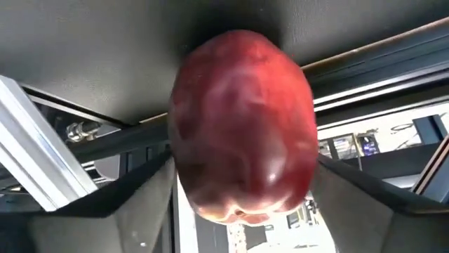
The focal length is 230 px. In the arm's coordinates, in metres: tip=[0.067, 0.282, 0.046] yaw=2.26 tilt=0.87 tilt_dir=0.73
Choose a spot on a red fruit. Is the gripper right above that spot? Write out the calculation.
Red fruit: pixel (242, 125)
Where the gripper would land: (238, 71)
Gap right in the picture ≈ -0.003 m
Gap up in the picture ≈ 0.034 m (measured parallel to the ground, though from here the point appears below the landing spot)
Picture right, in the arm's axes = (cos(yaw), sin(yaw)) = (cos(2.26), sin(2.26)) = (-0.636, 0.772)
Picture up, in the arm's axes = (-sin(yaw), cos(yaw)) = (-0.772, -0.636)
Move = gap right · picture right + gap up · picture up = -0.003 · (-0.636, 0.772) + 0.034 · (-0.772, -0.636) = (-0.024, -0.024) m
Goal = tip + move = (0.067, 0.282) + (-0.024, -0.024) = (0.043, 0.258) m
Distance to move = √((-0.024)² + (-0.024)²) = 0.034 m
Lined up (within 0.02 m)? 0.034 ≥ 0.02, so no
